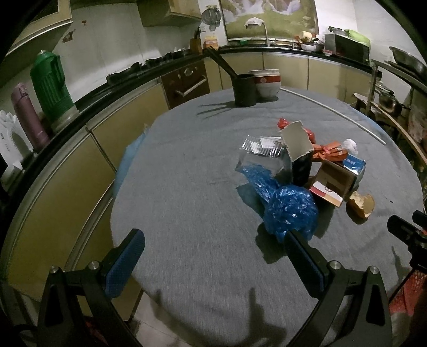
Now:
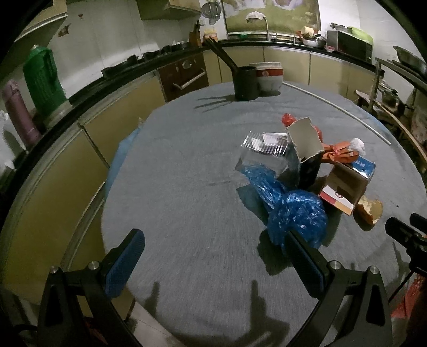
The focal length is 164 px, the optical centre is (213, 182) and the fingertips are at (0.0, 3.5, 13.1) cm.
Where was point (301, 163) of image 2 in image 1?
[292, 162]
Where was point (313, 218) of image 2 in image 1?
[303, 208]
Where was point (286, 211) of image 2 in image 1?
[279, 203]
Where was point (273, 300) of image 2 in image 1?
[271, 287]
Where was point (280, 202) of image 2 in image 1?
[274, 196]
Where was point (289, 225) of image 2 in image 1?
[282, 215]
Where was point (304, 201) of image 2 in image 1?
[295, 194]
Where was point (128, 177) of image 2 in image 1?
[135, 178]
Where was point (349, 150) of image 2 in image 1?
[338, 149]
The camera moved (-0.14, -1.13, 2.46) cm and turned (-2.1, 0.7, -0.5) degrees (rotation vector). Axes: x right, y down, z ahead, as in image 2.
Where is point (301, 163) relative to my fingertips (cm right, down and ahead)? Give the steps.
Match in image 1: (292, 162)
Lens distortion: too large to triangulate
Depth by eye ≈ 16.6 cm
Right of the camera ≈ 10.0 cm
Down from the camera ≈ -2.2 cm
From the fingertips = (right, down, depth) - fingertips = (10.0, -2.2, 16.6) - (0.0, 3.5, 13.1) = (10.0, -5.7, 3.5) cm
Would the fingertips close on that exact spot? no
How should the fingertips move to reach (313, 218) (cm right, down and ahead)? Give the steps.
Match in image 1: (303, 208)
Lens distortion: too large to triangulate
Depth by eye ≈ 13.2 cm
Right of the camera ≈ 9.5 cm
Down from the camera ≈ 3.4 cm
From the fingertips = (right, down, depth) - fingertips = (9.5, 3.4, 13.2) - (0.0, 3.5, 13.1) = (9.5, -0.1, 0.1) cm
Would the fingertips close on that exact spot? no
